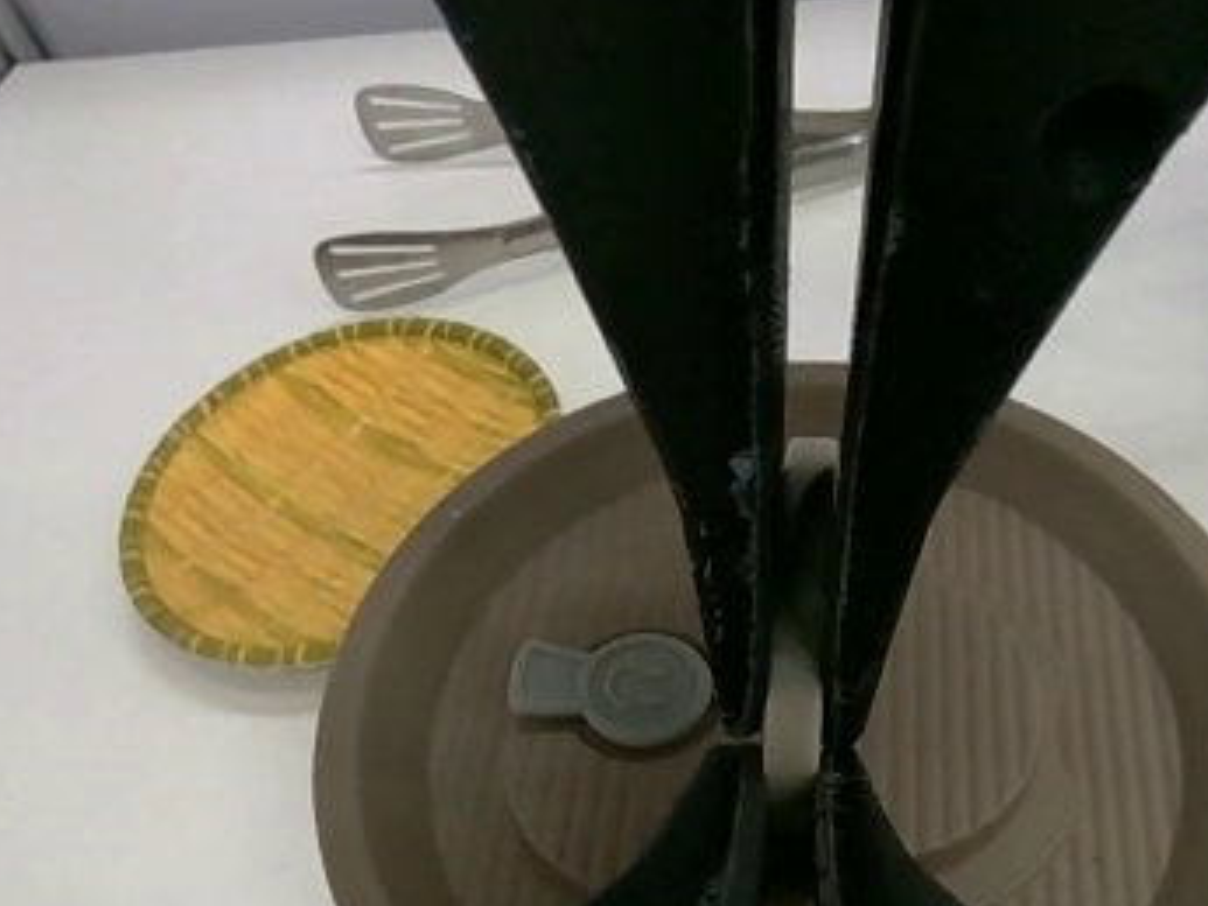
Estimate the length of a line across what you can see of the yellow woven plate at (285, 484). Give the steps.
Real span ≈ 17.5 cm
Edge pixels: (166, 635), (452, 323)
Apparent span = √((452 - 166)² + (635 - 323)²) = 423 px
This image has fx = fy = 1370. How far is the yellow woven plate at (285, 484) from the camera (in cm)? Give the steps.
Depth = focal length · real span / apparent span = 1370 · 17.5 / 423 = 56.7 cm
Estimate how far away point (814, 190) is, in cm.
62.6
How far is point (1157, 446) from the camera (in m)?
0.508
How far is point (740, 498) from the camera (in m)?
0.111
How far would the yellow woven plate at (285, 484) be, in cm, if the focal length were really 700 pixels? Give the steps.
Depth = focal length · real span / apparent span = 700 · 17.5 / 423 = 29.0 cm
